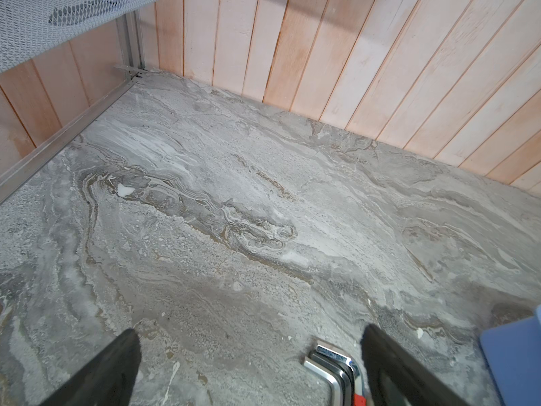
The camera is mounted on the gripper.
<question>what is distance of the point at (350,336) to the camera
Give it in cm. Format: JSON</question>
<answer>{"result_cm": 24.9}</answer>
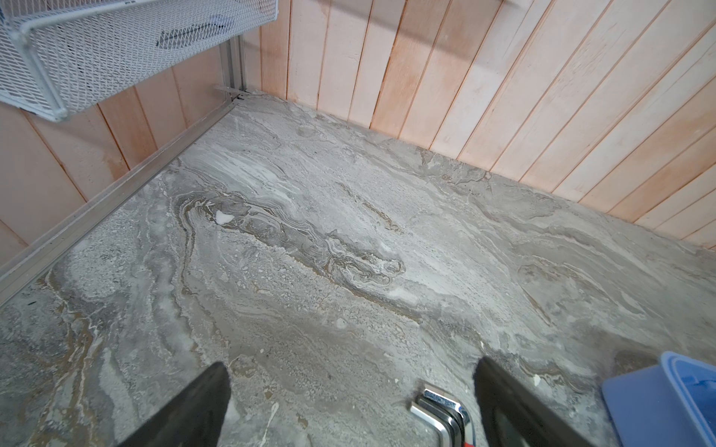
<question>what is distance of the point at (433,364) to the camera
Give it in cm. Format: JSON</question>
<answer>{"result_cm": 25.3}</answer>
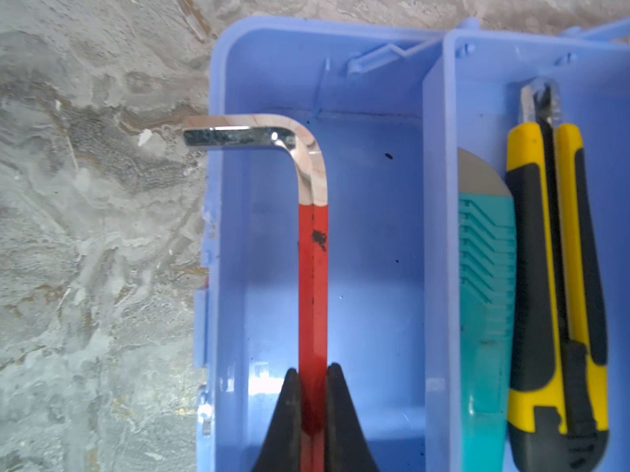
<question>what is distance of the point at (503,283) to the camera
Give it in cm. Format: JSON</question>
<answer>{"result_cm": 11.3}</answer>
